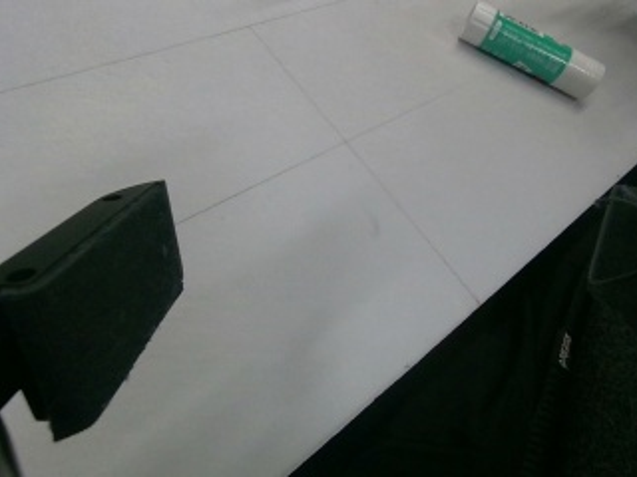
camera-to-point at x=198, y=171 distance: 20.0cm.
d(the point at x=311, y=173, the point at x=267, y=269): 5.5cm.
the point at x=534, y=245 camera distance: 22.3cm.
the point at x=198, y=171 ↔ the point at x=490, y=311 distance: 15.4cm.
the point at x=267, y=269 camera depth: 18.6cm.
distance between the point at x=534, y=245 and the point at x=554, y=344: 5.9cm.
